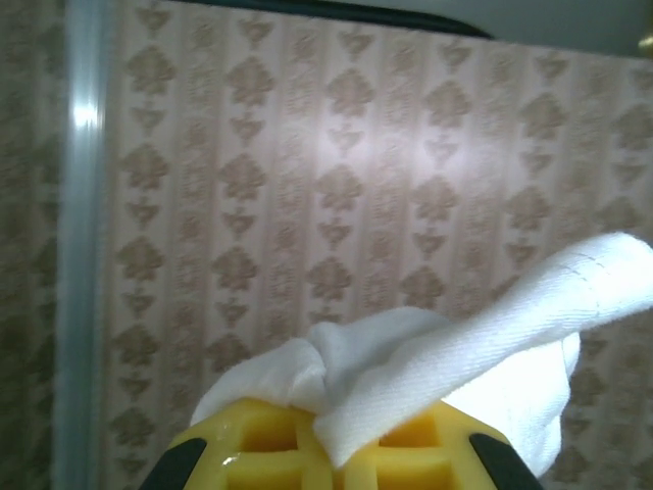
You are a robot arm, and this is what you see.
Operator: How far is point x=574, y=240 from me, looking through this camera?
A: 43 inches B: 7 inches C: 24 inches D: 13 inches
Robot: C
Operator: Depth estimate for point x=13, y=316, please.
A: 20 inches B: 6 inches C: 11 inches
Robot: A
Operator: Is point x=431, y=341 or is point x=334, y=33 the farther one from the camera?
A: point x=334, y=33 B: point x=431, y=341
Robot: A
Operator: camera to point x=624, y=331 distance pls
A: 81 inches B: 147 inches C: 24 inches D: 44 inches
Robot: C
Operator: Can you tell if point x=430, y=94 is more than 10 inches away from the camera?
A: No B: Yes
Robot: B
Operator: Camera distance of point x=153, y=258?
A: 36 inches B: 23 inches
Robot: B
